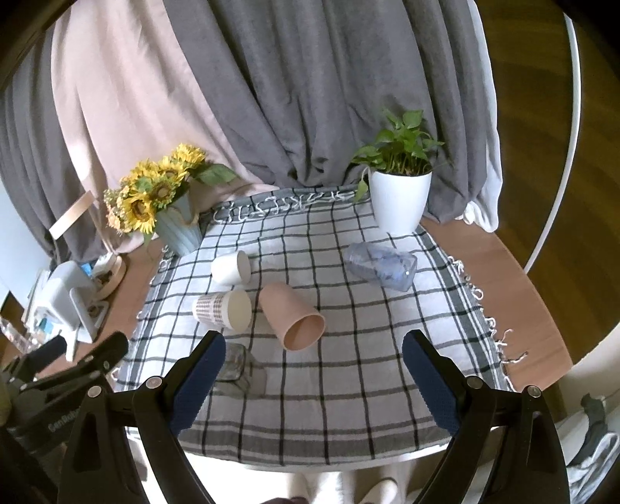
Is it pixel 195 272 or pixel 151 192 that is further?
pixel 195 272

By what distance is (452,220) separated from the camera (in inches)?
21.11

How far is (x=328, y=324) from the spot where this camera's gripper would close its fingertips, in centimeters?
26.6

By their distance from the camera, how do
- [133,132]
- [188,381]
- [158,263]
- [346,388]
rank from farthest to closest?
[158,263] > [133,132] > [346,388] > [188,381]

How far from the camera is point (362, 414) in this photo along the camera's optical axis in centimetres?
27.4

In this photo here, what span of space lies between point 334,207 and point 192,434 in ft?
1.996

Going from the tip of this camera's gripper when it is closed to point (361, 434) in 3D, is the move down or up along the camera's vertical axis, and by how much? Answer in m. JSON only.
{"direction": "down", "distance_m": 0.184}

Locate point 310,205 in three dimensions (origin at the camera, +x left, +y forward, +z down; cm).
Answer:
(0.9, 64.1, -16.7)

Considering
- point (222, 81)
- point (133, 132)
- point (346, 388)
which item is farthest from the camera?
point (133, 132)

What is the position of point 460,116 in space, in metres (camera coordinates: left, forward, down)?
(-0.296, 0.340, -0.302)

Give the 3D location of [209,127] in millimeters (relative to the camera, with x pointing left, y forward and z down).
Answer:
(281, 524, -376)

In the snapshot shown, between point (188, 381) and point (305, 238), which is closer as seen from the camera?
point (188, 381)

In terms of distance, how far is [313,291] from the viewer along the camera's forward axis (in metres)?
0.442

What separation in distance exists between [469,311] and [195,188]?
2.316ft

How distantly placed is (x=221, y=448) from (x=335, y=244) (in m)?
0.456

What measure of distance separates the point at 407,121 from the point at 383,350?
1.440ft

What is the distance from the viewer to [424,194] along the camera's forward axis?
44.3cm

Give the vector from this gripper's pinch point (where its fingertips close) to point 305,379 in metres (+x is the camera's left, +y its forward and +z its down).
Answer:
(0.012, 0.194, 0.130)

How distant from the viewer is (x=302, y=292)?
0.442m

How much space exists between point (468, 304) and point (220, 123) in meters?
0.729

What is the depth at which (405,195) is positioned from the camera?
437mm

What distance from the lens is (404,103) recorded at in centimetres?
40.3

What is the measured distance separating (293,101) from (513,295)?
0.643 m

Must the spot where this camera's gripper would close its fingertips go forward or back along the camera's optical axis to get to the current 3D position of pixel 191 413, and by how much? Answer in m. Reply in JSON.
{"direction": "back", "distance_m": 0.059}

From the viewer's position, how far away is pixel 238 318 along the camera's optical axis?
0.377m

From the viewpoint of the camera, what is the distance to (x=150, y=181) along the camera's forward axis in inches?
15.89

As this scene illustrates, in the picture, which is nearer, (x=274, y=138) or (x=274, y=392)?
(x=274, y=392)
